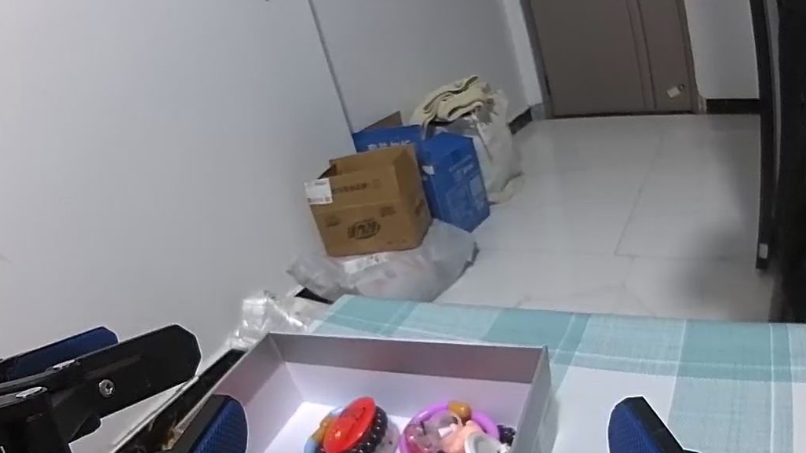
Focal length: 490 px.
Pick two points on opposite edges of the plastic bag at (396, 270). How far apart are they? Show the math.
Physical size: about 44.3 cm
Opposite edges: (314, 292), (475, 249)
Size in pixels = sqrt((475 - 314)^2 + (292 - 249)^2) = 167 px
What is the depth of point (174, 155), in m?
0.962
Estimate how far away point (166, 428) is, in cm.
93.9
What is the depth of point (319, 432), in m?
0.285
